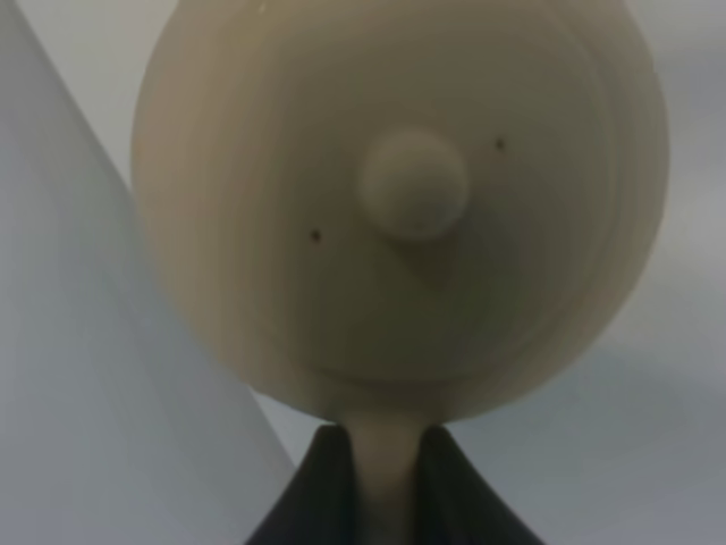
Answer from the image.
estimated depth of pixel 42,302: 27.2 cm
lens-to-pixel 75,502 distance: 26.5 cm
range offset pixel 103,281 behind pixel 549,430: 6.0 cm
pixel 114,215 observed depth: 26.8 cm
pixel 137,57 camera depth: 23.3 cm
depth of pixel 67,455: 26.4 cm
